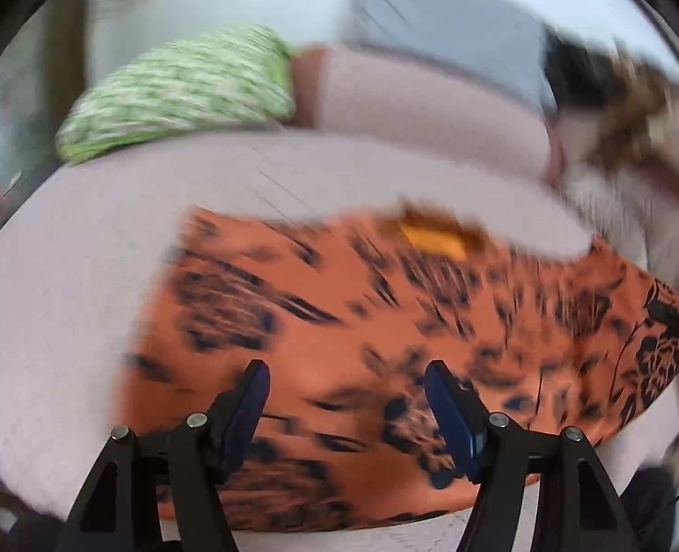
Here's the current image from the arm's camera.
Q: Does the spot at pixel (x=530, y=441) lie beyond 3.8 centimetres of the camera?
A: Yes
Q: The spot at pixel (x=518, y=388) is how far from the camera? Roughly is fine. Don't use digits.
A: Sixteen centimetres
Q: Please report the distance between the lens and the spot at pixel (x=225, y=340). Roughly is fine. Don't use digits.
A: Sixteen centimetres
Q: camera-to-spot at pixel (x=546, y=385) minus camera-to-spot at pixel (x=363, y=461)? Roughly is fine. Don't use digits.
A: Four centimetres
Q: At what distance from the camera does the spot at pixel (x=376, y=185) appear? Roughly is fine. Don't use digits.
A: Forty centimetres
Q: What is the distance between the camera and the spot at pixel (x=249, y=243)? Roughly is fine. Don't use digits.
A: Twenty-two centimetres
